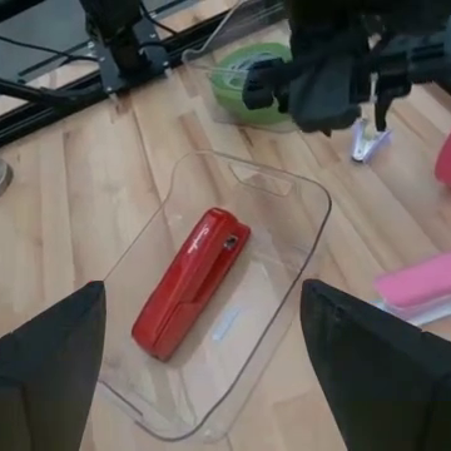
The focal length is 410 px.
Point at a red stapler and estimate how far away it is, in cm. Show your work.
Location: (214, 243)
Edge pixels: (145, 350), (233, 215)
Apparent size = sqrt((233 - 145)^2 + (350 - 215)^2) = 161 px
Physical size: about 16.8 cm
Depth = focal length * physical size / apparent size = 410 * 16.8 / 161 = 42.8 cm
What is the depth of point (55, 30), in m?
2.986
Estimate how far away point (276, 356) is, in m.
0.398
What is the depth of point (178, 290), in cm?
41.1
